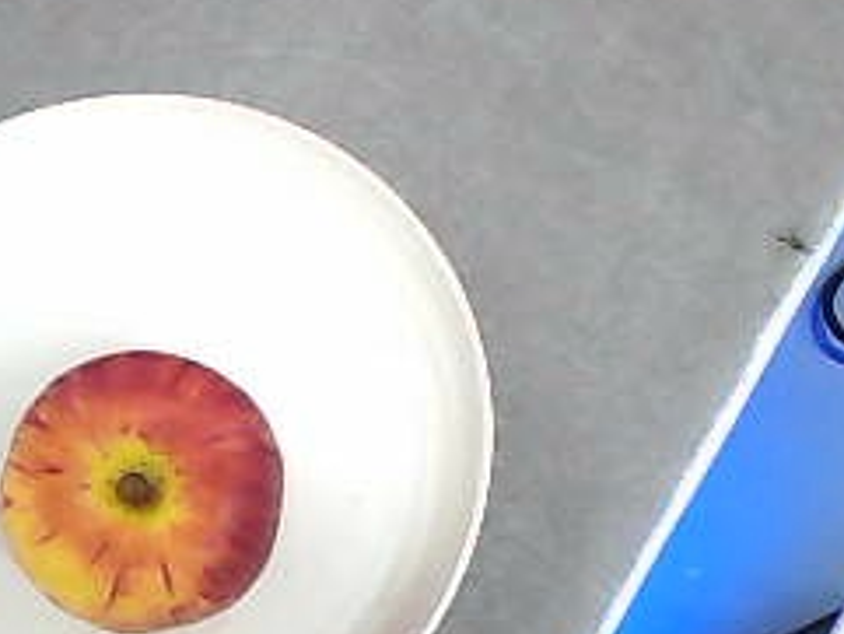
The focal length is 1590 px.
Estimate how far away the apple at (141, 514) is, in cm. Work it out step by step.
Actual size ≈ 7.4 cm
Edges: (141, 352), (141, 632)
Apparent size = 632 − 352 = 280 px
Depth = focal length × actual size / apparent size = 1590 × 7.4 / 280 = 42.0 cm
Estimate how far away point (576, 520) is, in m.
0.429
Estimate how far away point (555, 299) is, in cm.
44.8
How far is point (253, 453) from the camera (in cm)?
41.6
